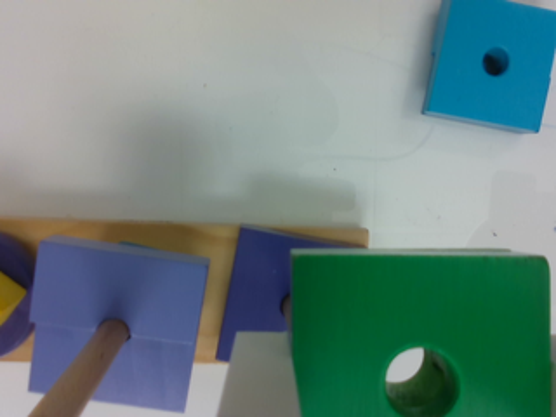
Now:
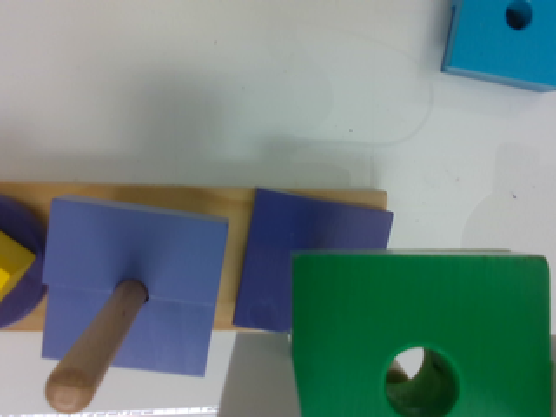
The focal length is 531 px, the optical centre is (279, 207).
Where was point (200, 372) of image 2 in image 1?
[181, 408]
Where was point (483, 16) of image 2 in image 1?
[461, 63]
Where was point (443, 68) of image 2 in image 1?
[424, 112]
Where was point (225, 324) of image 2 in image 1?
[208, 357]
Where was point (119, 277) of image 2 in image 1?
[102, 316]
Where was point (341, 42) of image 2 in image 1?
[325, 85]
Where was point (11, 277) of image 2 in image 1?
[2, 312]
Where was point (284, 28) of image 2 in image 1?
[270, 72]
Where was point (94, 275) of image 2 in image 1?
[78, 314]
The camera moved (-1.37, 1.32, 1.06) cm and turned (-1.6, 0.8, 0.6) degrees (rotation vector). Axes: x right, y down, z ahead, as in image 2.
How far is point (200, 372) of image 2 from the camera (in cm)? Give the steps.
Match in image 1: (181, 408)
Lens distortion: small
With the camera's turn undone = (181, 408) rotated by (1.6, -0.8, -0.6) degrees = (176, 393)
Disparity in x = 176 − 200 = -24 px
Pixels from centre = 176 − 279 = -103 px
Depth = (focal length × move right − pixels from centre × move ahead) ÷ disparity = (531 × (-1.37) − (-103) × 1.06) ÷ (-24) = (-727.47 − (-109.18)) ÷ (-24) = -618.29 ÷ (-24) = 25.8 cm
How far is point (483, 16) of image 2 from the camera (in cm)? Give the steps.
Match in image 1: (461, 63)
Lens distortion: small
With the camera's turn undone = (461, 63) rotated by (1.6, -0.8, -0.6) degrees = (453, 46)
Disparity in x = 453 − 483 = -30 px
Pixels from centre = 453 − 279 = 174 px
Depth = (focal length × move right − pixels from centre × move ahead) ÷ disparity = (531 × (-1.37) − 174 × 1.06) ÷ (-30) = (-727.47 − 184.44) ÷ (-30) = -911.91 ÷ (-30) = 30.4 cm
